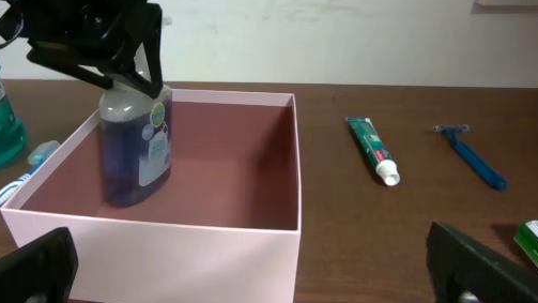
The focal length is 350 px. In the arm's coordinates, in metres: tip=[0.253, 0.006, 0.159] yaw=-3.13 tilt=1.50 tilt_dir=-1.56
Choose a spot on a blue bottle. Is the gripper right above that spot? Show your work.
Blue bottle: at (136, 153)
Going straight down, the gripper lands: below the image
Error right in the image ~ -0.100 m
Error up in the image ~ 0.198 m
Image right, in the arm's axes = (cos(yaw), sin(yaw)) = (cos(-3.13), sin(-3.13)) = (-1.000, -0.012)
Image up, in the arm's axes = (-sin(yaw), cos(yaw)) = (0.012, -1.000)
Move = error right * image right + error up * image up = -0.100 * (-1.000, -0.012) + 0.198 * (0.012, -1.000) = (0.102, -0.197) m
New position = tip + move = (0.253, 0.006) + (0.102, -0.197) = (0.355, -0.191) m
Length of the move = sqrt(0.102**2 + (-0.197)**2) = 0.222 m
Lined up (within 0.02 m)? 0.222 >= 0.02, so no
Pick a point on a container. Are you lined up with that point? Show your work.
Container: at (160, 250)
Going straight down, the gripper lands: below the image
Error right in the image ~ -0.052 m
Error up in the image ~ 0.086 m
Image right, in the arm's axes = (cos(yaw), sin(yaw)) = (cos(-3.13), sin(-3.13)) = (-1.000, -0.012)
Image up, in the arm's axes = (-sin(yaw), cos(yaw)) = (0.012, -1.000)
Move = error right * image right + error up * image up = -0.052 * (-1.000, -0.012) + 0.086 * (0.012, -1.000) = (0.053, -0.085) m
New position = tip + move = (0.253, 0.006) + (0.053, -0.085) = (0.306, -0.079) m
Length of the move = sqrt(0.053**2 + (-0.085)**2) = 0.100 m
Lined up (within 0.02 m)? 0.100 >= 0.02, so no
